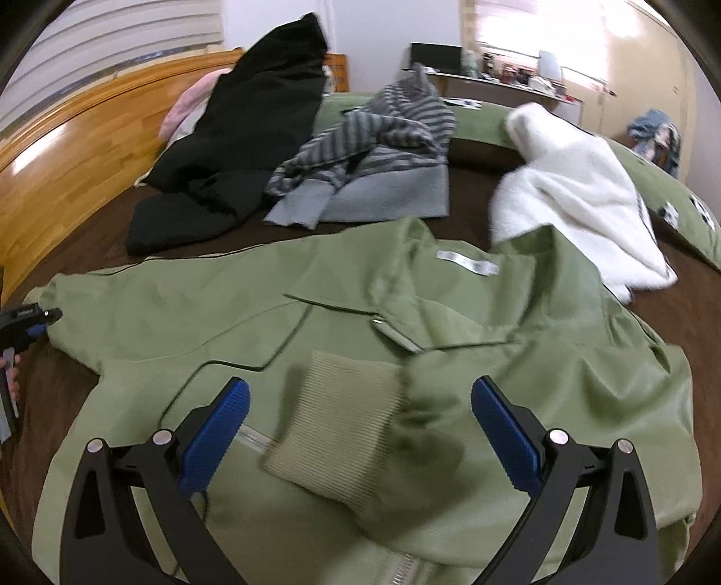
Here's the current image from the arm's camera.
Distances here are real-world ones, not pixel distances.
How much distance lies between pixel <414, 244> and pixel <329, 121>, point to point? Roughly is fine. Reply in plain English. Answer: Approximately 47 cm.
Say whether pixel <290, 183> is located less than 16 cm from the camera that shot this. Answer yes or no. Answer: No
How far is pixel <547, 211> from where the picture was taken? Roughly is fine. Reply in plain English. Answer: Estimated at 30 cm.
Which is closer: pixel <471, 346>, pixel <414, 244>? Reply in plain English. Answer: Pixel <471, 346>.
